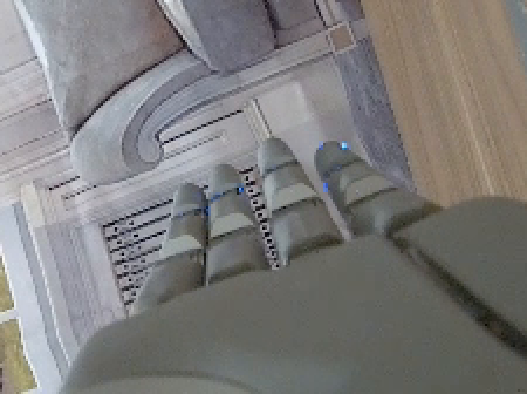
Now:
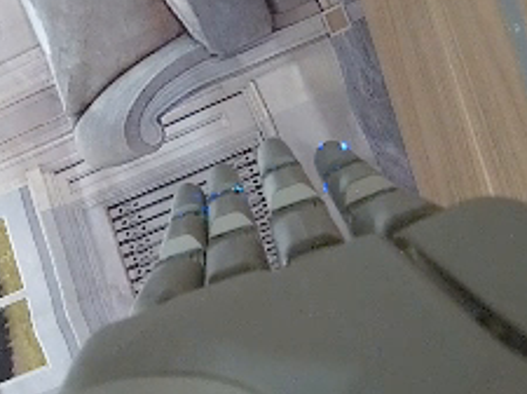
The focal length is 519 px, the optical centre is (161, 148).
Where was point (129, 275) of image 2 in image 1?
[123, 297]
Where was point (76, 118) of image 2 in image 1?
[72, 133]
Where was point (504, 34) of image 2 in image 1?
[518, 59]
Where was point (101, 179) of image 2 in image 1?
[97, 196]
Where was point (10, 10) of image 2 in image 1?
[7, 22]
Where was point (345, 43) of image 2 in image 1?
[349, 62]
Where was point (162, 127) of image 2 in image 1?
[161, 144]
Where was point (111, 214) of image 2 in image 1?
[106, 233]
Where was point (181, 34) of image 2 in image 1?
[181, 49]
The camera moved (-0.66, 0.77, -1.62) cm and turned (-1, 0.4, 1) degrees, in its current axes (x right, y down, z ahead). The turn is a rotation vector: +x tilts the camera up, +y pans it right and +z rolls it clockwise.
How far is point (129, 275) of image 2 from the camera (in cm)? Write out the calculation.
Match in image 1: (123, 297)
Lens distortion: small, but non-square pixels can throw off triangulation
Depth by eye ≈ 57.9 cm
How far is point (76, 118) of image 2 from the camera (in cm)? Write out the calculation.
Match in image 1: (72, 133)
Lens distortion: small
With the camera's turn undone = (72, 133) rotated by (1, -0.4, -1) degrees = (68, 125)
Shift in x = 68 − 76 = -8 px, too small to triangulate
Depth by eye ≈ 61.3 cm
